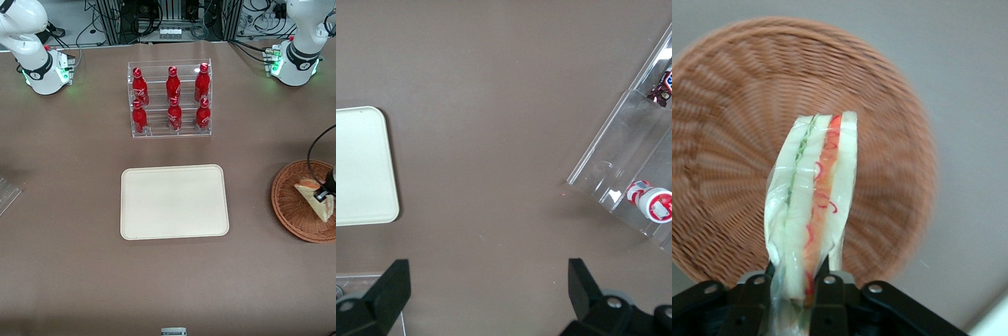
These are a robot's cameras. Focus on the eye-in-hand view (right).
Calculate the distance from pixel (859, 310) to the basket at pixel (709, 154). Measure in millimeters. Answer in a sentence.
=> Pixel (859, 310) and the basket at pixel (709, 154) sit about 258 millimeters from each other.
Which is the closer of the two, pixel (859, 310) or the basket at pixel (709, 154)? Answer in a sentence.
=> Looking at pixel (859, 310) and the basket at pixel (709, 154), the camera sits closer to pixel (859, 310).
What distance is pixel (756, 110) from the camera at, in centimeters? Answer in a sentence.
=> The camera is separated from pixel (756, 110) by 29.4 centimeters.
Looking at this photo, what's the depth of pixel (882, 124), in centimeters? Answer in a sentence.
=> Along the camera's viewing axis, pixel (882, 124) is 28.2 centimeters out.
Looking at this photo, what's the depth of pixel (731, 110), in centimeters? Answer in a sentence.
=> Along the camera's viewing axis, pixel (731, 110) is 29.3 centimeters out.
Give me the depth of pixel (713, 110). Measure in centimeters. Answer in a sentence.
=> Pixel (713, 110) sits 29.0 centimeters from the camera.
